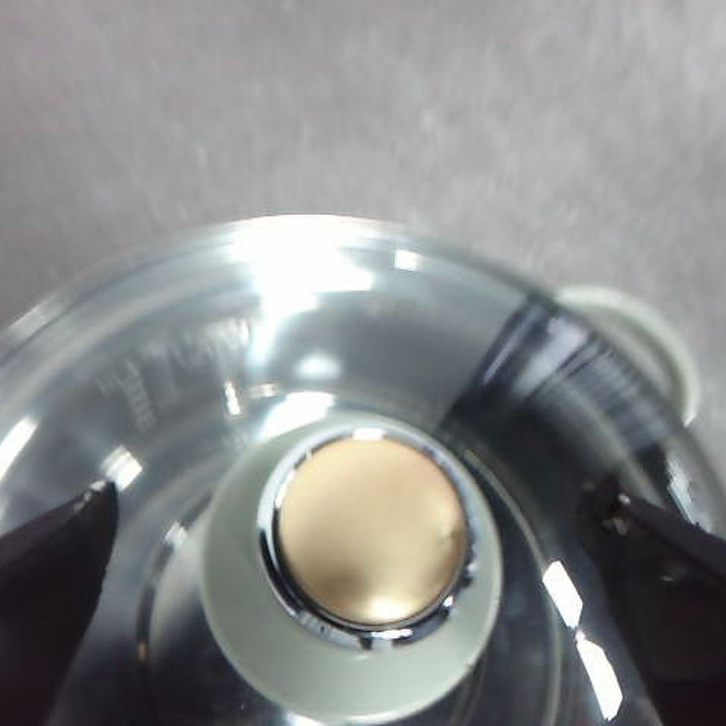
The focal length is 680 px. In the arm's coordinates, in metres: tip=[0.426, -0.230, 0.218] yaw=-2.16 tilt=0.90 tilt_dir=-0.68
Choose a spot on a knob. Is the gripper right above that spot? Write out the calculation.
Knob: at (363, 643)
Where the gripper would land: (346, 516)
Offset right in the image ≈ 0.003 m
Offset up in the image ≈ -0.023 m
Image right, in the arm's axes = (cos(yaw), sin(yaw)) = (cos(-2.16), sin(-2.16)) = (-0.556, -0.831)
Image up, in the arm's axes = (-sin(yaw), cos(yaw)) = (0.831, -0.556)
Move = offset right · image right + offset up · image up = 0.003 · (-0.556, -0.831) + (-0.023) · (0.831, -0.556) = (-0.021, 0.010) m
New position = tip + move = (0.426, -0.230) + (-0.021, 0.010) = (0.405, -0.220) m
Distance to move = √((-0.021)² + 0.010²) = 0.023 m
Lined up (within 0.02 m)? 0.023 ≥ 0.02, so no
